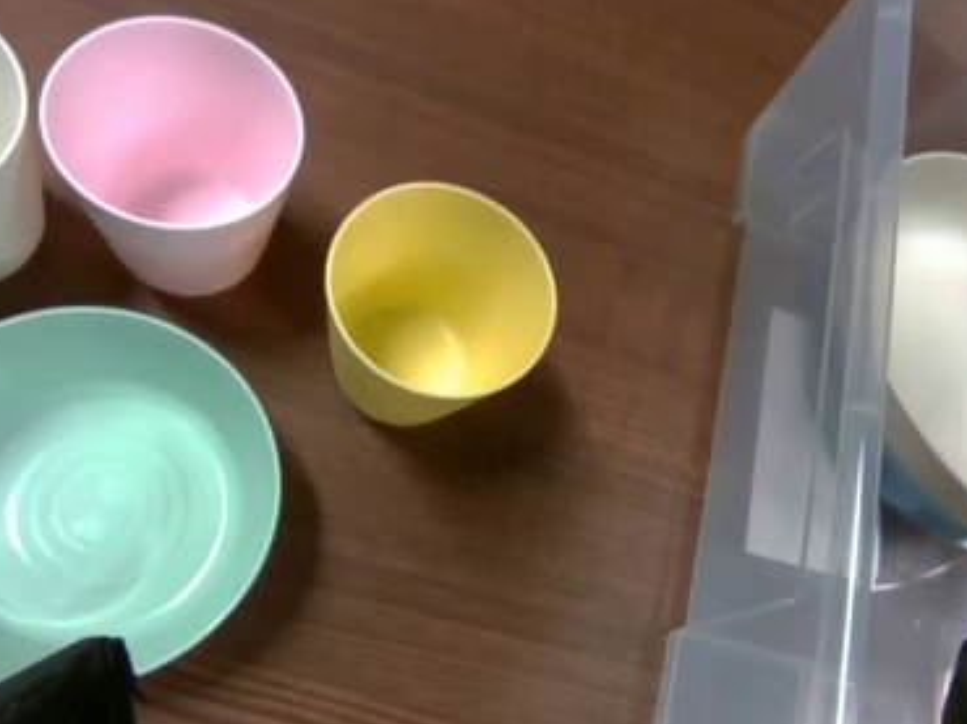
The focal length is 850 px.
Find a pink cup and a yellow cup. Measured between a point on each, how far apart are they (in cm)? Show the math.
Pink cup: at (168, 105), depth ≈ 30.2 cm
Yellow cup: at (435, 275), depth ≈ 33.5 cm
Offset across the image ≈ 10.8 cm
Depth offset = 33.5 - 30.2 = 3.3 cm
Straight-line distance = √(offset across the image² + depth offset²) = √(10.8² + 3.3²) = 11.3 cm
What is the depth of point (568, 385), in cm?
37.6
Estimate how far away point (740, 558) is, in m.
0.326
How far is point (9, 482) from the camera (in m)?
0.292
